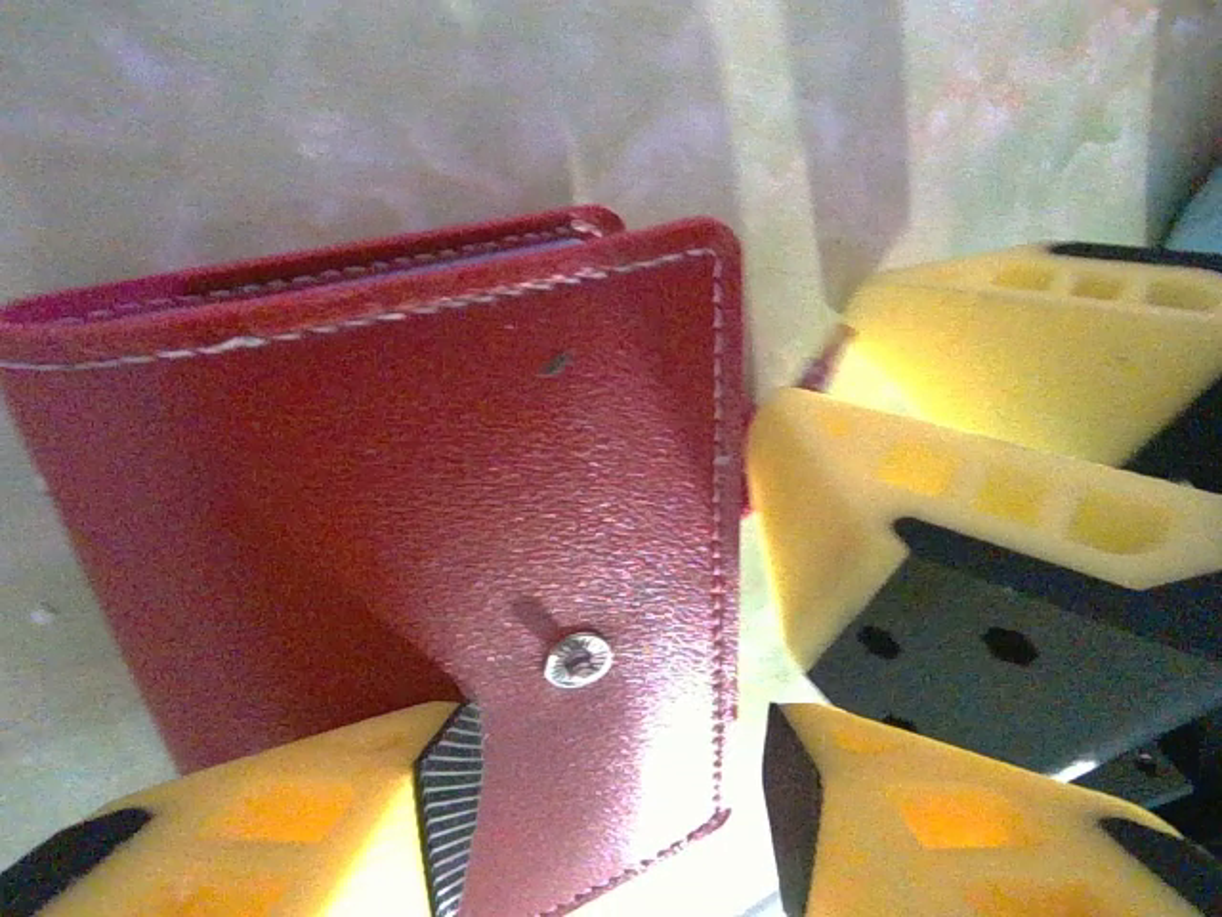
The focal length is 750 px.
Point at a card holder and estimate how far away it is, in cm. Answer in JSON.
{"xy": [382, 497], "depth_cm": 7.7}
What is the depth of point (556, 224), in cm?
10.4
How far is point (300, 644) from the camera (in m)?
0.080
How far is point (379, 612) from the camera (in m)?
0.082
